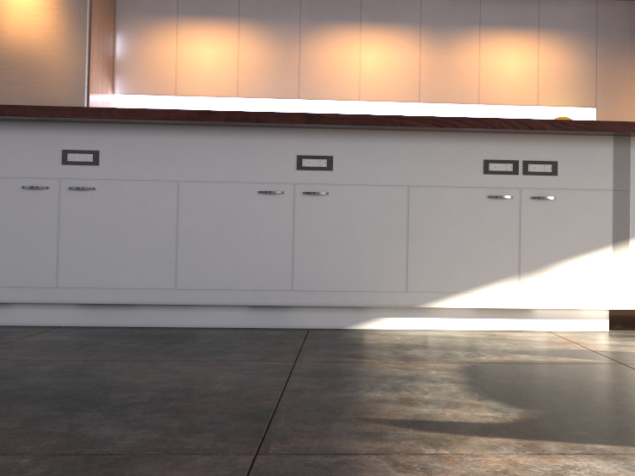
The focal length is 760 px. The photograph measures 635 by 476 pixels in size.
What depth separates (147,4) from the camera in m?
6.18

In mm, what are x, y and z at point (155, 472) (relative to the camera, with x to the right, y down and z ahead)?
(-271, 396, 1327)

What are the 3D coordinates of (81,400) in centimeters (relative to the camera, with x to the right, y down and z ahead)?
(-57, 39, 193)

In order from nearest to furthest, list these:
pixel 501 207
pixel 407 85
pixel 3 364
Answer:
1. pixel 3 364
2. pixel 501 207
3. pixel 407 85

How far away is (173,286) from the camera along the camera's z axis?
11.4 ft

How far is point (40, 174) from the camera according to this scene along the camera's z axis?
11.5 ft

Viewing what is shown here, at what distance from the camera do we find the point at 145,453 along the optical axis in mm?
1451

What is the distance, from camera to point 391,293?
3.45 meters

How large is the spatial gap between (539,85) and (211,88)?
8.71ft

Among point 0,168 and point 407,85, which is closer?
point 0,168

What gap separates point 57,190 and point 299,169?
42.1 inches

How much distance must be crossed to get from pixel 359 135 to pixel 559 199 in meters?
0.97

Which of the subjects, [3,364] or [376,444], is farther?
[3,364]

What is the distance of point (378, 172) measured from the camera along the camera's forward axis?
3451mm

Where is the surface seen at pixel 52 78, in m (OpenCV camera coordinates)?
(-1.87, -1.13, 5.59)

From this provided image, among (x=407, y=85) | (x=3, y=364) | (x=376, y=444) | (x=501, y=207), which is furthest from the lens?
(x=407, y=85)

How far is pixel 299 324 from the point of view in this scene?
3518 mm

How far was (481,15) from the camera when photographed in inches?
239

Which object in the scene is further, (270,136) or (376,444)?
(270,136)

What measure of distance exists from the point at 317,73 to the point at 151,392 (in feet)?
14.7

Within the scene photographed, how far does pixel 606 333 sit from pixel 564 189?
2.25 ft

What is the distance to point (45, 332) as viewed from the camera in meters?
3.31

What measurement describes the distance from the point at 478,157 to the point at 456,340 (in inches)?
34.2
